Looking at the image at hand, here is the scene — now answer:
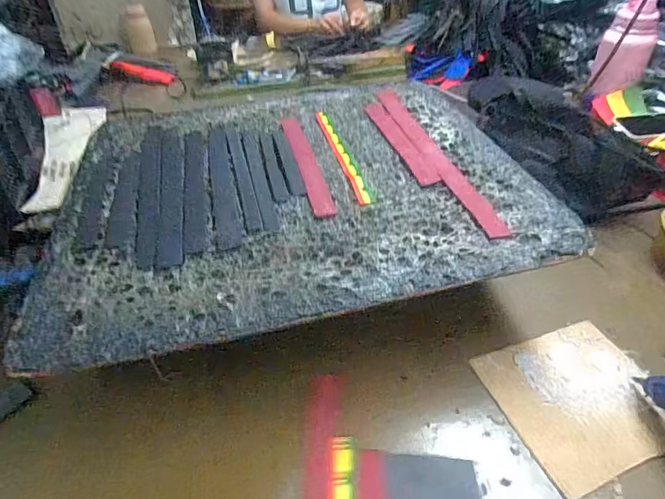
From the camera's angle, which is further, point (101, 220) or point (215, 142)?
point (215, 142)

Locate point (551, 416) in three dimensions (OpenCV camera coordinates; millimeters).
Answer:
(225, 171, 465)

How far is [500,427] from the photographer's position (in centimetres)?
45.3

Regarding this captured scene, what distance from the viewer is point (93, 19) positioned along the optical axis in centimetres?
132.5

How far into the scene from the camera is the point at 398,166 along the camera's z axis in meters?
0.58

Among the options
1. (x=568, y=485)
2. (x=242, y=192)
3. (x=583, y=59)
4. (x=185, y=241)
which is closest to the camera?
(x=568, y=485)

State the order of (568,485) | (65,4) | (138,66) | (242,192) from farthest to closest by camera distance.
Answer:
(65,4) > (138,66) > (242,192) > (568,485)

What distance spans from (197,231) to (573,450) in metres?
0.45

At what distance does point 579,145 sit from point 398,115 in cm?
27.9

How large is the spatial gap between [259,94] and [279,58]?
246 millimetres

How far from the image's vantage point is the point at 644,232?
666mm

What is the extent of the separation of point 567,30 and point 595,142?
19.38 inches

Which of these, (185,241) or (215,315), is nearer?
(215,315)

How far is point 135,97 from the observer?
106.6 cm

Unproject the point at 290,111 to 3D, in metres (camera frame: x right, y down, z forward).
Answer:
(-0.068, -0.225, 0.736)

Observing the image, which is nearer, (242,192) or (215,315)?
(215,315)

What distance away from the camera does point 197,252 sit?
18.93 inches

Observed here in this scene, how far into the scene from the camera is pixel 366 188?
54.7 cm

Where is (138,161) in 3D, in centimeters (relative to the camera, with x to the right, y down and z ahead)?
(-27.3, -12.3, 63.6)

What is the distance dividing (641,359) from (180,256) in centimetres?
52.7

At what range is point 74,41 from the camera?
1.34 meters

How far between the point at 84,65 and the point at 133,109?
304mm

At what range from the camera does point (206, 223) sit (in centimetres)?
52.0
